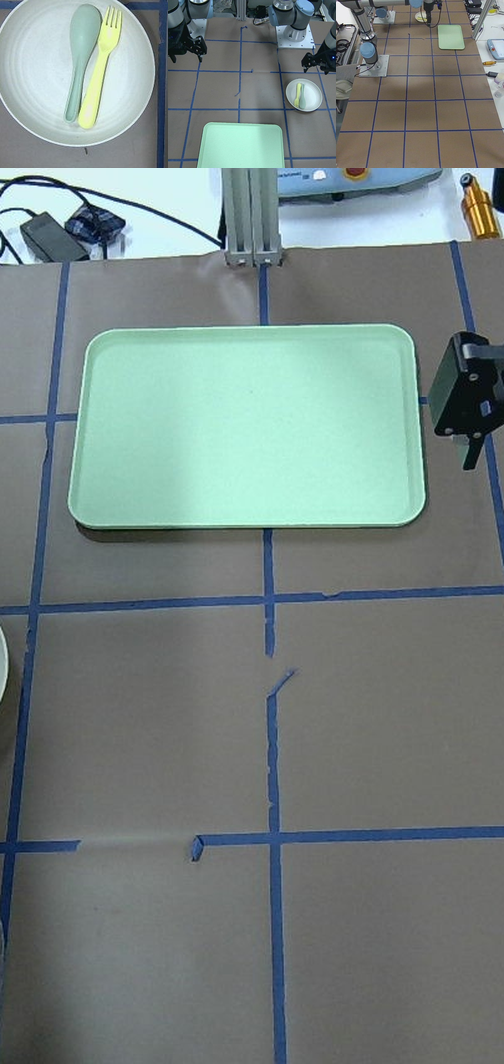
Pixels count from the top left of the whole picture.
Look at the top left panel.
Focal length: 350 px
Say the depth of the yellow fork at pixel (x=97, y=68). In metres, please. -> 0.443 metres
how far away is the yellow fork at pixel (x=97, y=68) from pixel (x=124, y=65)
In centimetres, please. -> 3.5 centimetres
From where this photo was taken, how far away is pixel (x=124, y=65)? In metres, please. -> 0.447 metres
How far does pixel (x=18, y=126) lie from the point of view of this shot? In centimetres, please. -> 49.0 centimetres
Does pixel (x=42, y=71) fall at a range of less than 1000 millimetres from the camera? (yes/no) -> Yes
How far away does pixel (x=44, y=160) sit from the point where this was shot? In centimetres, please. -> 49.4 centimetres
